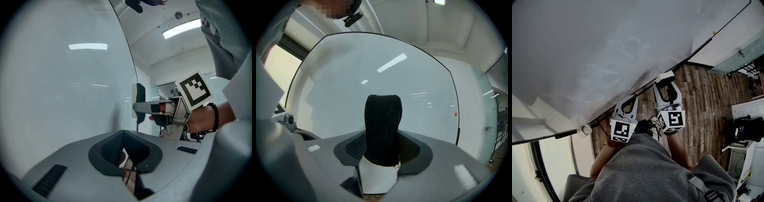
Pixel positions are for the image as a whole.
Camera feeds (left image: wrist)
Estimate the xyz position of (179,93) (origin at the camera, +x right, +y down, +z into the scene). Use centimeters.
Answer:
(11.7, -1.7, 10.6)

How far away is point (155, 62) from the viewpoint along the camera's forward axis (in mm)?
2369

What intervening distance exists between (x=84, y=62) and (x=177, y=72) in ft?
10.391

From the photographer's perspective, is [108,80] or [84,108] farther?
[108,80]

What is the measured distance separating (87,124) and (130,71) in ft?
1.500

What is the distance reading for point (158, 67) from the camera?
240.3 cm

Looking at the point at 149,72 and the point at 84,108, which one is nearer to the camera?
the point at 84,108

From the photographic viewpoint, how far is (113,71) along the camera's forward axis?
187 mm

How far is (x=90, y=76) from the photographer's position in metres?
0.100

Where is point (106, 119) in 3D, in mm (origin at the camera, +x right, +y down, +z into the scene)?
(-51, 47, 146)

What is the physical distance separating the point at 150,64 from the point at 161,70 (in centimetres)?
57.6

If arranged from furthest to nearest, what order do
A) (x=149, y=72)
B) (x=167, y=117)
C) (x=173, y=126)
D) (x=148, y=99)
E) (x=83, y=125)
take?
(x=149, y=72)
(x=148, y=99)
(x=167, y=117)
(x=173, y=126)
(x=83, y=125)

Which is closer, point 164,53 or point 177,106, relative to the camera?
point 177,106

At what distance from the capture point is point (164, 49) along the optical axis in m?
1.662

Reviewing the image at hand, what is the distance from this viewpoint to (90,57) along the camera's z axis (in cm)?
9.5

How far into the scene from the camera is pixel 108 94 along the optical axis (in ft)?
0.522

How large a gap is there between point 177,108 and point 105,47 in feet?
0.763

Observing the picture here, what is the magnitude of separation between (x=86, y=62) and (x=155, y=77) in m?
3.086

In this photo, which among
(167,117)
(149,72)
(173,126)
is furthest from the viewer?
(149,72)

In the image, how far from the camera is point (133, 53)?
1.866m

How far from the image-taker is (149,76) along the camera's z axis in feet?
7.479

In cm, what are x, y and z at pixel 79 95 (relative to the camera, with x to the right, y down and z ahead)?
(-7.4, -0.8, 8.2)

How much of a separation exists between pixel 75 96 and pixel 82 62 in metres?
0.061
